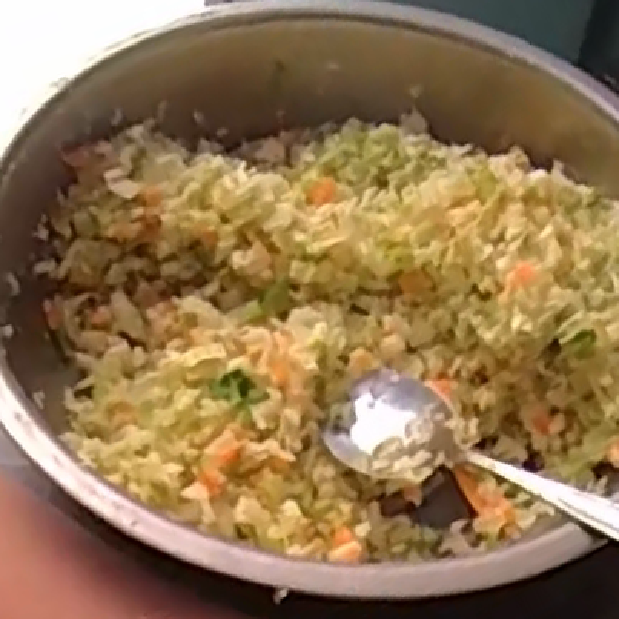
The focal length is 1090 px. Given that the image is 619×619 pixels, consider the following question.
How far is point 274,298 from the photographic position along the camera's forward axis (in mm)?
393

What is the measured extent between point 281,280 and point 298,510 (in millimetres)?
84

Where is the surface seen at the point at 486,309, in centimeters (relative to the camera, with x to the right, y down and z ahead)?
(6.4, 0.0, 39.2)

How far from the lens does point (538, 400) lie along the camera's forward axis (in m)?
0.39

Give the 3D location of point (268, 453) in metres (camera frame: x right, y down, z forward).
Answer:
(-0.013, 0.047, 0.359)

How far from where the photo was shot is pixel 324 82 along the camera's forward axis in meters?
0.46

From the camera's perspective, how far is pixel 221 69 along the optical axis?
43.7 cm

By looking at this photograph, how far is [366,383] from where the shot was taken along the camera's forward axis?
384 millimetres

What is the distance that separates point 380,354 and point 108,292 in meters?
0.10

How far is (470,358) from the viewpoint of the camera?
0.40 meters

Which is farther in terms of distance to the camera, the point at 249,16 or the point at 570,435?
the point at 249,16

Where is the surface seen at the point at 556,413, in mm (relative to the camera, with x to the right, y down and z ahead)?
(88, 37, 385)

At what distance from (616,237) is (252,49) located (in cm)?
16.3

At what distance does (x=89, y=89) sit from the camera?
402 mm

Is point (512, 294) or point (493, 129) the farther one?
point (493, 129)

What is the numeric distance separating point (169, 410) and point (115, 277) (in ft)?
0.22

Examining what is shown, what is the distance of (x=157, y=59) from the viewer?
41.8 cm

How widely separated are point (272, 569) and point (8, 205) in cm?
16.4

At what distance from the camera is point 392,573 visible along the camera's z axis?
28.1 centimetres

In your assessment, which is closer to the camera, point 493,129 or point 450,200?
point 450,200

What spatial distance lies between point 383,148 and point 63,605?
0.707ft
